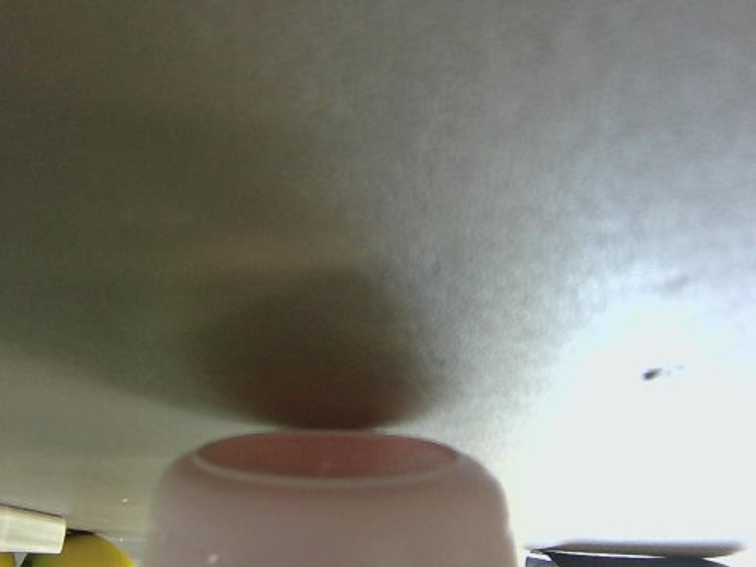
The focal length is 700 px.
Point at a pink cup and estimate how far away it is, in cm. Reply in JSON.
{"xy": [282, 523], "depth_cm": 9.4}
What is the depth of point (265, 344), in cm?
9.6
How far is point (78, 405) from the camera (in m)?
0.13
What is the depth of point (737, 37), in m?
0.04
